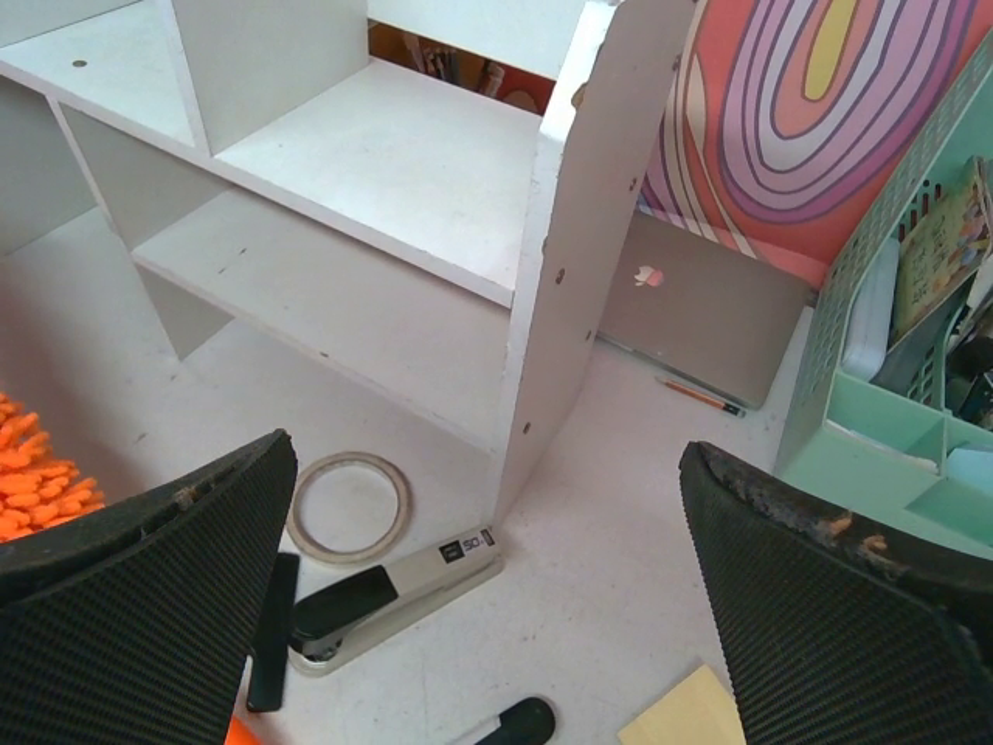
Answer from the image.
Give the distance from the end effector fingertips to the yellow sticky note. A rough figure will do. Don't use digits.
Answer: three hundred thirty-eight millimetres
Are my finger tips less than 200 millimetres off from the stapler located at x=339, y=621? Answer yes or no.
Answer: no
